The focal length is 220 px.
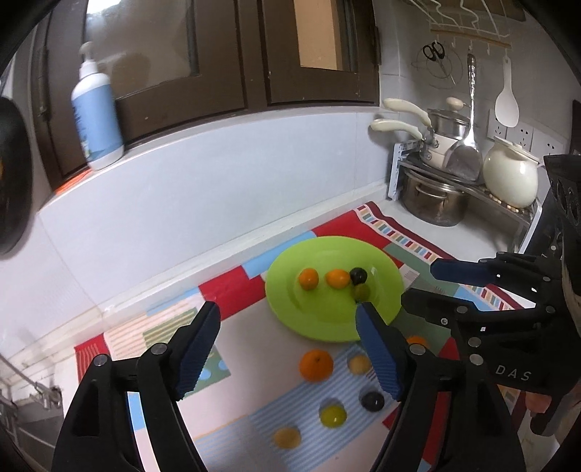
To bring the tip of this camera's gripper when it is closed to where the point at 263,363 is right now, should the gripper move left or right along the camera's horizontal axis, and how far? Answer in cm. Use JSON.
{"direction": "left", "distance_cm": 3.1}

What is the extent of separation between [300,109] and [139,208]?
33.0 centimetres

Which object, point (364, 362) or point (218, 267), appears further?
point (218, 267)

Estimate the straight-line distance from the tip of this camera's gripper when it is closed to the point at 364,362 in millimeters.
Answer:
167

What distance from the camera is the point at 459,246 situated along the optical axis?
398mm

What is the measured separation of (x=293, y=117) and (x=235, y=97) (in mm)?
106

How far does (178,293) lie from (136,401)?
19.3 centimetres

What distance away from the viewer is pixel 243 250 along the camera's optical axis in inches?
14.88

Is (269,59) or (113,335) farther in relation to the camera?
(269,59)

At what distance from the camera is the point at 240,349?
0.276 m

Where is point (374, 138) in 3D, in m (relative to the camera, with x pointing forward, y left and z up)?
(0.454, -0.204, 0.254)

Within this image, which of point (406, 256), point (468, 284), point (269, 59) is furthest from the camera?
point (406, 256)

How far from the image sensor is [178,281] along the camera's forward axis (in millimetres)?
328

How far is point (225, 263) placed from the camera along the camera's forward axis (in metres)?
0.366

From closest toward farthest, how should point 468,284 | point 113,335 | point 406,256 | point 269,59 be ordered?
point 468,284, point 113,335, point 269,59, point 406,256

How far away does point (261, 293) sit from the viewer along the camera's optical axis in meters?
0.350

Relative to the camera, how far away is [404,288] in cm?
33.2

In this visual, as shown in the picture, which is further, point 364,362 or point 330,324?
point 330,324

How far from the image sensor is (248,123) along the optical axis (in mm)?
285

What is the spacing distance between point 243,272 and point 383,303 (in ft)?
0.761

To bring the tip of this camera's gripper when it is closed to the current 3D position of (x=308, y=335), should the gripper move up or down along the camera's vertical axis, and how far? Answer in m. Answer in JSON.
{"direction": "down", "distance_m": 0.078}

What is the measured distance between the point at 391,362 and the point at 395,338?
13mm

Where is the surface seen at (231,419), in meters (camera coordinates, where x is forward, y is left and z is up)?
(0.197, 0.066, -0.202)

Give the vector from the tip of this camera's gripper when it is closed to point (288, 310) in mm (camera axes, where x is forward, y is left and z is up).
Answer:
(173, 0, -56)

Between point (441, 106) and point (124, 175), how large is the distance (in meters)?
0.720

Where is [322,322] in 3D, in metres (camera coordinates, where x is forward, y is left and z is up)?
(0.290, -0.048, -0.104)

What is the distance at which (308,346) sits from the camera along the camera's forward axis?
27.3 cm
